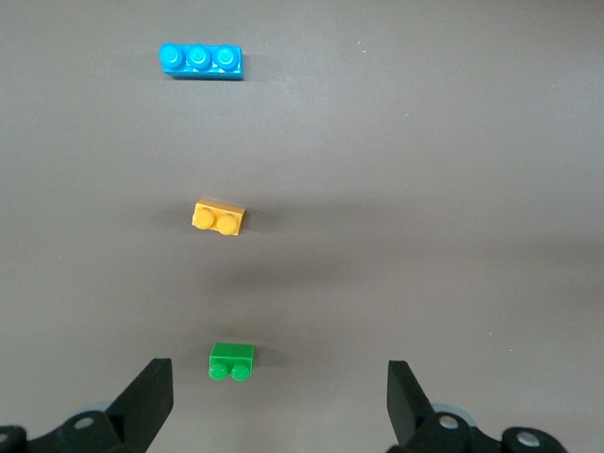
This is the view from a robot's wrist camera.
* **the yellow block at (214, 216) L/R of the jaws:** left
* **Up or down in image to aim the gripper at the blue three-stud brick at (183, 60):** up
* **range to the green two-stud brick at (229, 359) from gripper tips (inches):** 16
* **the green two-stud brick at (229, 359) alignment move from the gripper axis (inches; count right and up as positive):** -4, -6
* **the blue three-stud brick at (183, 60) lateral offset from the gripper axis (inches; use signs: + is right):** -5
